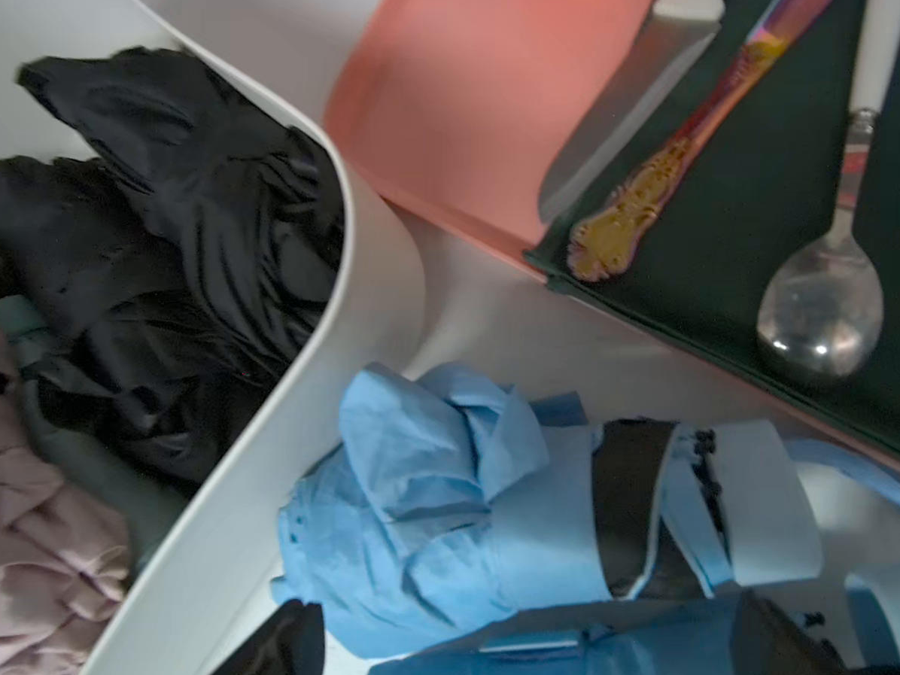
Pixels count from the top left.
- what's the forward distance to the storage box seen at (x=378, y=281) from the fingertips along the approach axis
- Approximately 9.5 cm.
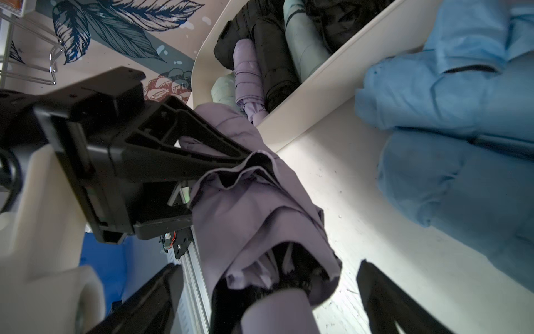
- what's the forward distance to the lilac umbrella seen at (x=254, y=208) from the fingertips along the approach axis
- Approximately 0.8 cm.
